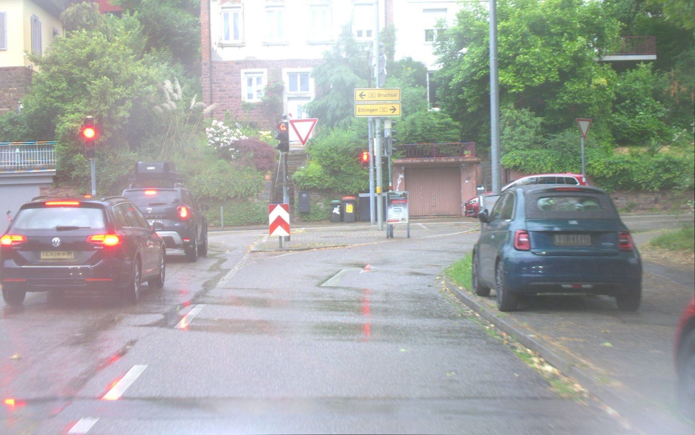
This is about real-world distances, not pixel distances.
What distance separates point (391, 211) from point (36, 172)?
64.9 feet

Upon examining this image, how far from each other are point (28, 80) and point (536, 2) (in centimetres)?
2421

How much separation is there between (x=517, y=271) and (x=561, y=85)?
39809 mm

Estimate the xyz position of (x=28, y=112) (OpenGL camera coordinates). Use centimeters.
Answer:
(-1449, 456, -5673)

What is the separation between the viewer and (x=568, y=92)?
52948mm

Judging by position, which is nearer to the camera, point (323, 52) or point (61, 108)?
point (61, 108)

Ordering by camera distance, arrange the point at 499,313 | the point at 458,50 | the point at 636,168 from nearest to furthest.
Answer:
the point at 499,313, the point at 636,168, the point at 458,50

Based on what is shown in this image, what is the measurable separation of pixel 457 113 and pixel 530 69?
3.83 meters

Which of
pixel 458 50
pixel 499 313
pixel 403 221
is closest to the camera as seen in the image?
pixel 499 313

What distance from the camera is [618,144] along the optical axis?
5144 cm

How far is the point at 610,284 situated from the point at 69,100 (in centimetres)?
4034

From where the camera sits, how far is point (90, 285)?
15.8 meters

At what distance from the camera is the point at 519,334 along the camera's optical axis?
43.2ft

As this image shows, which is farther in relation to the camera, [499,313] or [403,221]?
[403,221]

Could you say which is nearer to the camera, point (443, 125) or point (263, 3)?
point (443, 125)

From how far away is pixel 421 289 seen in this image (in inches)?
1480

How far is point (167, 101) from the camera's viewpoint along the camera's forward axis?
178 feet

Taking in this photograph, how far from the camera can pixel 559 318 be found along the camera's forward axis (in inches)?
553

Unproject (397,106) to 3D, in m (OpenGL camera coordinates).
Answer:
(1.58, 3.19, -37.50)

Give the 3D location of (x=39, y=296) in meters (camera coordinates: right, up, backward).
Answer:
(-3.83, -1.04, -15.56)

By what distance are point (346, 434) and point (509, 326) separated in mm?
6424

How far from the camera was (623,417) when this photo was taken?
27.6ft

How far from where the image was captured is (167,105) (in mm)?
53014
